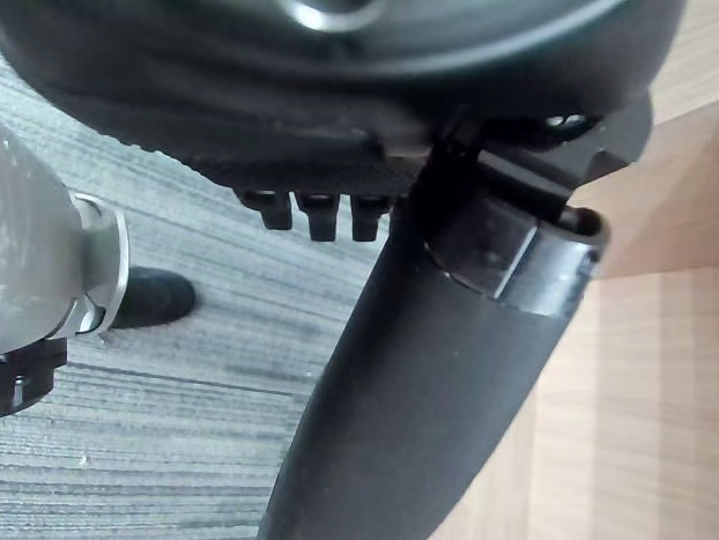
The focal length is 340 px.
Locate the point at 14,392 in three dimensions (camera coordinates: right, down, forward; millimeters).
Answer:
(-161, 57, 162)

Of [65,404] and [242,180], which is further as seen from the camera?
[65,404]

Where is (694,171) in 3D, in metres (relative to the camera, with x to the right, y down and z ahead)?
(0.315, -0.093, 0.317)

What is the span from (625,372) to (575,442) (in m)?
0.15

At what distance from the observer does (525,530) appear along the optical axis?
1.916 feet

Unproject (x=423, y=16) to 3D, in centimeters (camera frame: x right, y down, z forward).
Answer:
(0.6, -2.5, 3.6)

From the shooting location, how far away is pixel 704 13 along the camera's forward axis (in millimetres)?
224

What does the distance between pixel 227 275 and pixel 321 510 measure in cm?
44.8

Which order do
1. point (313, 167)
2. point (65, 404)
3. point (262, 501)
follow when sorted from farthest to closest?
point (262, 501) > point (65, 404) > point (313, 167)

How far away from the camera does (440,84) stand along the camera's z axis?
40 millimetres

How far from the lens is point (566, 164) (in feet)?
0.16

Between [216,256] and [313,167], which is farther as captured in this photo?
[216,256]

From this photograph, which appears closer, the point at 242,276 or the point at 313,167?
the point at 313,167

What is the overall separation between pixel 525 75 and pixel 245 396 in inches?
19.27

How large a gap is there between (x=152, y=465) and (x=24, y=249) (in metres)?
0.37

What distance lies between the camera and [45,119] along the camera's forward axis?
401mm

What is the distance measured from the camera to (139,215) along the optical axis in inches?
17.00

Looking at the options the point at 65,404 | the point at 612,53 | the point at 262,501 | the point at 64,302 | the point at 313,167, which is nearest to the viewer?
the point at 612,53

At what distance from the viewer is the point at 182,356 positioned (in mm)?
429

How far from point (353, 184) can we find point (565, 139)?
0.04 m

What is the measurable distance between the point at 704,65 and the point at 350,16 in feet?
1.17

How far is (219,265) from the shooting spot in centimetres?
46.8

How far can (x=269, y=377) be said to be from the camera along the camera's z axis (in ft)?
1.56
